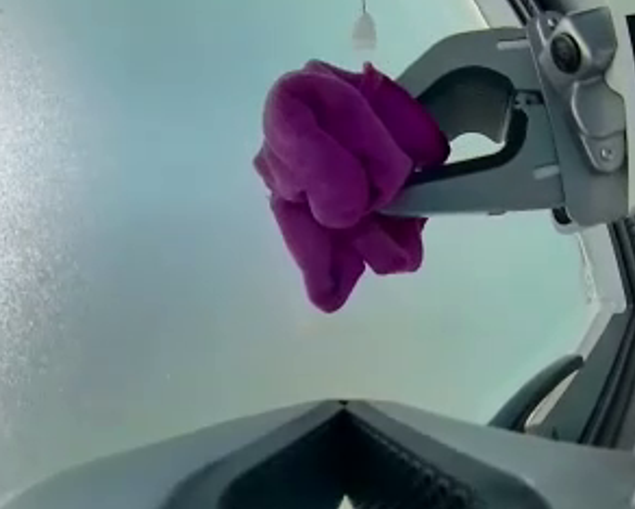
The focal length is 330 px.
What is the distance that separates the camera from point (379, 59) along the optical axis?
26.1 centimetres

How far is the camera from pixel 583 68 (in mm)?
95

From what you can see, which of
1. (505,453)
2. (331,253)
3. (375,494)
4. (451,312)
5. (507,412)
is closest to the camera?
(505,453)

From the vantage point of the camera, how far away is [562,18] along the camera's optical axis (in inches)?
3.78

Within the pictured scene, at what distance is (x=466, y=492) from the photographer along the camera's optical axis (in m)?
0.06

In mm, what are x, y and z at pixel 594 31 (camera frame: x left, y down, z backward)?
(-108, -88, -87)

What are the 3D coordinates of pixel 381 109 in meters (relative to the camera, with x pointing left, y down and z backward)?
(-0.028, -0.065, -0.137)

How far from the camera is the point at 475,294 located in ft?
0.85

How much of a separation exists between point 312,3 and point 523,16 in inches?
15.18

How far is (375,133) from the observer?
126 mm

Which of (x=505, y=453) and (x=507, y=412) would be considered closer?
(x=505, y=453)

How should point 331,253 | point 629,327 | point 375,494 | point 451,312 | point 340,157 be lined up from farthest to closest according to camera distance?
1. point 629,327
2. point 451,312
3. point 331,253
4. point 340,157
5. point 375,494

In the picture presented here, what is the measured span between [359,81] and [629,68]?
4.40 inches

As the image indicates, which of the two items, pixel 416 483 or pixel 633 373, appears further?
pixel 633 373

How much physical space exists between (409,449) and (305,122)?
0.11m

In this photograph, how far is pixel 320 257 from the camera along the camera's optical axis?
0.484ft

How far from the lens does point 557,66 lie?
0.349ft

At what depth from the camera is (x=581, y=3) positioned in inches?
13.91

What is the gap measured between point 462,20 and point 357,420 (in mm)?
518

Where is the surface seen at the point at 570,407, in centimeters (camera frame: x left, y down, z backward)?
(-22.2, 14.1, -23.1)

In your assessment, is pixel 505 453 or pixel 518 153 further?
pixel 518 153

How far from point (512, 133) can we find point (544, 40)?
46mm

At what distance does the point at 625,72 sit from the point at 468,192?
0.277 ft
